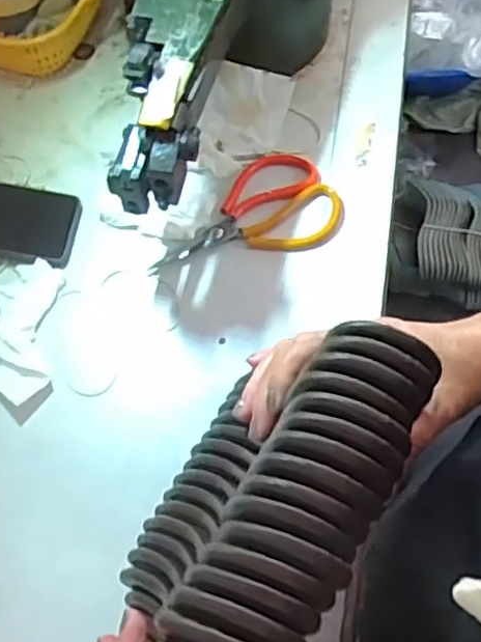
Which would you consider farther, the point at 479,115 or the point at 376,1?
the point at 479,115

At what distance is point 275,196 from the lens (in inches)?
25.57

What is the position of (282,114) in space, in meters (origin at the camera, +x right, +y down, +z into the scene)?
(0.044, -0.215, 0.695)

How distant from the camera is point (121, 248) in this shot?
63.6cm

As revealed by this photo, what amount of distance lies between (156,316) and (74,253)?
103 mm

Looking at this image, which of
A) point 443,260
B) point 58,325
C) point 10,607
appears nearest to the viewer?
point 10,607

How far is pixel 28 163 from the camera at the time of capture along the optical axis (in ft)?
2.231

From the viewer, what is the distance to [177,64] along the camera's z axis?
0.489 meters

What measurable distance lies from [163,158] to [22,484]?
0.288 metres

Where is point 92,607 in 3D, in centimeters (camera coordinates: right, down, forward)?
(-11.3, 21.8, 51.3)

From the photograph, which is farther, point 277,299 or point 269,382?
point 277,299

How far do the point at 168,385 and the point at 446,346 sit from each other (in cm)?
27.9

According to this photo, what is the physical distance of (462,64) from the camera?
150.3cm

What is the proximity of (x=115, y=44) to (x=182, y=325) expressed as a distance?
358mm

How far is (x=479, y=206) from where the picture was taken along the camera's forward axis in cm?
137.9

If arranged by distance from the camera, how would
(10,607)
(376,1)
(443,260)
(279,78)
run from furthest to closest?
1. (443,260)
2. (376,1)
3. (279,78)
4. (10,607)

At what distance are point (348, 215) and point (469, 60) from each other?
1.057 meters

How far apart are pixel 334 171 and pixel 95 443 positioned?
1.138 feet

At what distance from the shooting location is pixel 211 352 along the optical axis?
593 mm

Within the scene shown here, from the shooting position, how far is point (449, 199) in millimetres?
1389

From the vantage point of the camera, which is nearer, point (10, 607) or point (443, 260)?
point (10, 607)

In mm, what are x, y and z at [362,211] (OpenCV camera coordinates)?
(117, -106, 648)

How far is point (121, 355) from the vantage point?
59.1 cm
